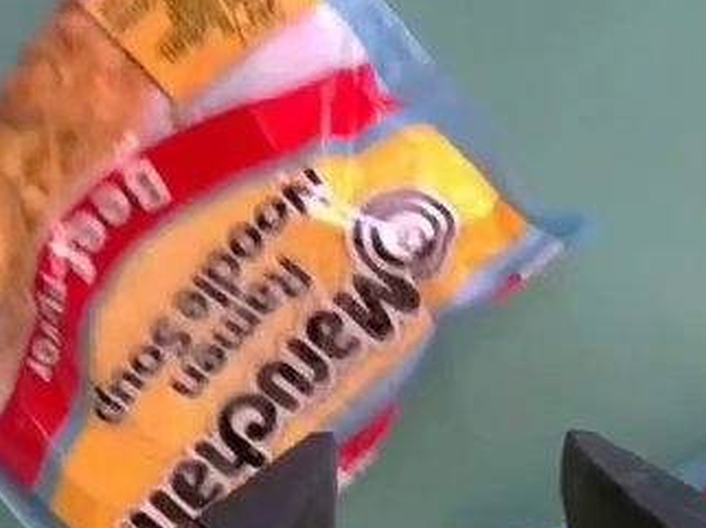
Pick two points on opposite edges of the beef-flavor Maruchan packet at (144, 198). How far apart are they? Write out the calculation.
Physical size: about 10.5 cm
Endpoints: (18, 62), (373, 447)
Size in pixels = sqrt((373 - 18)^2 + (447 - 62)^2) = 524 px
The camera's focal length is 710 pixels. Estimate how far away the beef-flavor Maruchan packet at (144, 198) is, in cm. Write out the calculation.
Depth = focal length * physical size / size in pixels = 710 * 10.5 / 524 = 14.2 cm
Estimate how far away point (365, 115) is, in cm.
13.9
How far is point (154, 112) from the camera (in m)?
0.138
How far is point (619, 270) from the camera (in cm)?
18.1
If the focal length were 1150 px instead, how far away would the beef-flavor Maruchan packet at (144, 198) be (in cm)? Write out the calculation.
Depth = focal length * physical size / size in pixels = 1150 * 10.5 / 524 = 23.0 cm
